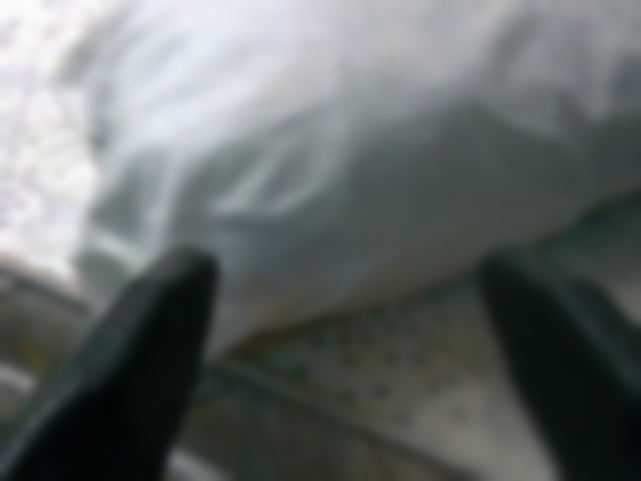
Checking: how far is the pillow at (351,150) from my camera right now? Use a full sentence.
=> The pillow at (351,150) is at a depth of 0.142 m.
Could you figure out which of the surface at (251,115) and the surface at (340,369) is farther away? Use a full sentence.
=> Of the surface at (251,115) and the surface at (340,369), the one sitting further away is the surface at (340,369).
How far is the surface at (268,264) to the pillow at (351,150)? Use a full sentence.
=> The Euclidean distance from the surface at (268,264) to the pillow at (351,150) measures 0.048 m.
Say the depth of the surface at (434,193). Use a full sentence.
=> In camera coordinates, the surface at (434,193) has a depth of 0.170 m.
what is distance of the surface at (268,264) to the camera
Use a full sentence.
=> Along the camera's viewing axis, the surface at (268,264) is 0.140 m out.
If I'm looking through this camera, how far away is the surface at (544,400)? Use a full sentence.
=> In camera coordinates, the surface at (544,400) has a depth of 0.076 m.
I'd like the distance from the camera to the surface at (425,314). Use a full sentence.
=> From the viewpoint of this photo, the surface at (425,314) is 0.236 m away.
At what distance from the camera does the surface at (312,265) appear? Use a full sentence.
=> The range from the camera to the surface at (312,265) is 0.148 m.
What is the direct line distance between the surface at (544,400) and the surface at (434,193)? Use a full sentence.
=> In the real scene, the surface at (544,400) and the surface at (434,193) are separated by 0.105 m, point to point.
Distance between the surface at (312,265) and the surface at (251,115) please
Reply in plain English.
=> Straight-line distance, the surface at (312,265) to the surface at (251,115): 0.056 m.
